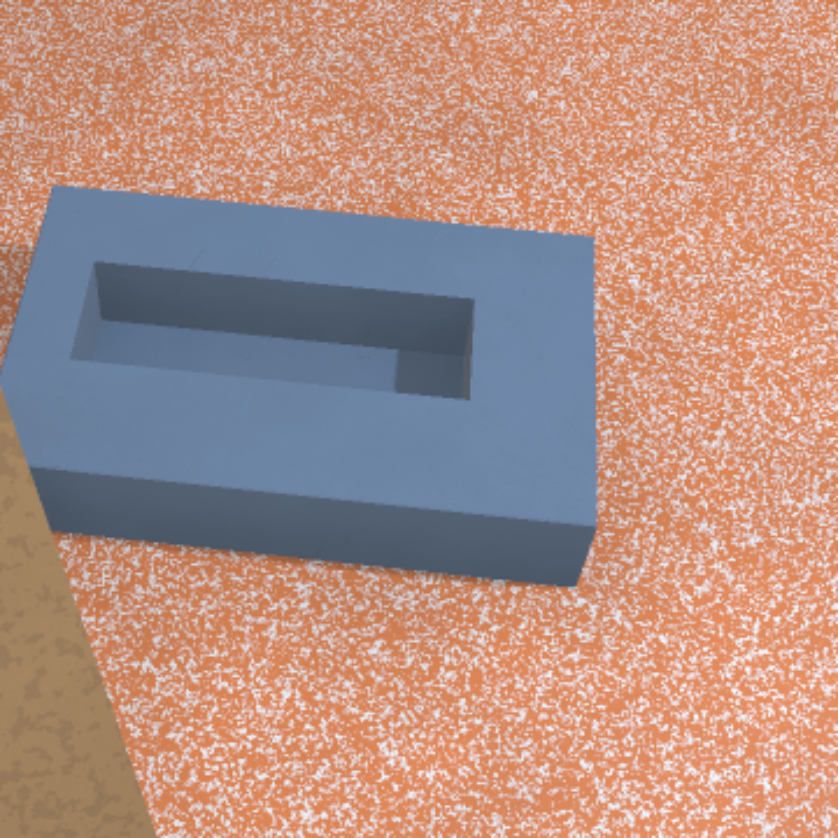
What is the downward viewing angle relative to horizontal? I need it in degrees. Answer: 54
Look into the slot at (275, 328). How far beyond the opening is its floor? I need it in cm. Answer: 2.5
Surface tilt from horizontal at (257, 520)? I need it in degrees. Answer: 90
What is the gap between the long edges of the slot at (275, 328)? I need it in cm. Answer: 3.4
